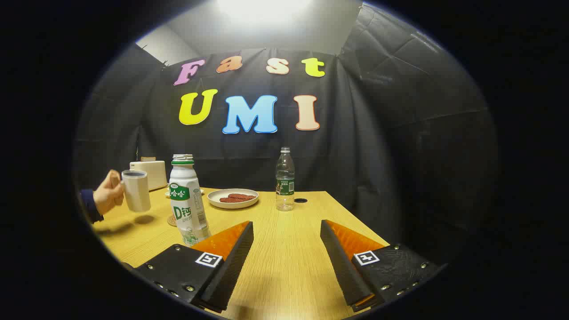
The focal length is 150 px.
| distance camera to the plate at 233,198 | 20.3 inches. |
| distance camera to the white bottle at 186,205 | 6.5 inches. |
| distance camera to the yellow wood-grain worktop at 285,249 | 8.8 inches. |
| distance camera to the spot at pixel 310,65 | 33.9 inches. |
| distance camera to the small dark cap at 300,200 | 22.3 inches. |
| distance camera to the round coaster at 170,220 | 10.4 inches. |
